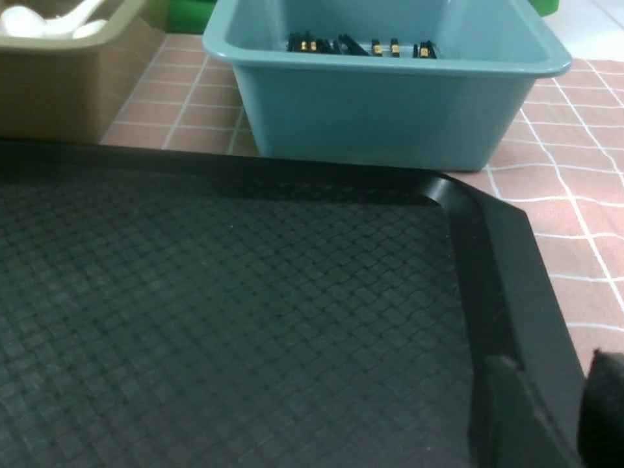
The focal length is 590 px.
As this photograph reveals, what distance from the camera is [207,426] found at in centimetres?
25.6

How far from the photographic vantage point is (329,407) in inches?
10.42

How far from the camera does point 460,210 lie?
37.5cm

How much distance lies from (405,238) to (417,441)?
0.466ft

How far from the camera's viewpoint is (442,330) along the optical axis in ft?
0.989

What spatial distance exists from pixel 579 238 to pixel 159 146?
12.00 inches

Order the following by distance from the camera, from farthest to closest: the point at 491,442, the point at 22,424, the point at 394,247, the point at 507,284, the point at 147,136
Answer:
the point at 147,136
the point at 394,247
the point at 507,284
the point at 22,424
the point at 491,442

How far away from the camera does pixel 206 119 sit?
485 millimetres

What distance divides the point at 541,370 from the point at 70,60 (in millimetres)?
322

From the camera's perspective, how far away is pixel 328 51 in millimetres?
595

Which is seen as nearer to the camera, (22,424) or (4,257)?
(22,424)

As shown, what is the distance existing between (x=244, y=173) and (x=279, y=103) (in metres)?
0.055

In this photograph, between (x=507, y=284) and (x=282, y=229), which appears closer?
(x=507, y=284)

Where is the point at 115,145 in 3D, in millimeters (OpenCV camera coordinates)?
(-145, -65, 445)

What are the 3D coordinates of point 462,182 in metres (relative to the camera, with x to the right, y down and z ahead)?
(0.100, -0.034, 0.388)

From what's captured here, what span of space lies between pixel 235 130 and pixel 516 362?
0.969ft

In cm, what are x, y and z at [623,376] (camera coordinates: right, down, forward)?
(5.1, 2.4, 9.5)

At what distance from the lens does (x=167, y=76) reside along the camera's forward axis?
1.775ft

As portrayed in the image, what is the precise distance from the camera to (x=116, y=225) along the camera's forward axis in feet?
1.201

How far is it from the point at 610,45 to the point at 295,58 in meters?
0.470

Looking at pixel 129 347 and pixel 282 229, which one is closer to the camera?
pixel 129 347

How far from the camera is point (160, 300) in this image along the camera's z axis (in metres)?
0.316

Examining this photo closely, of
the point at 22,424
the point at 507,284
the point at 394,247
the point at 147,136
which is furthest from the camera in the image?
the point at 147,136
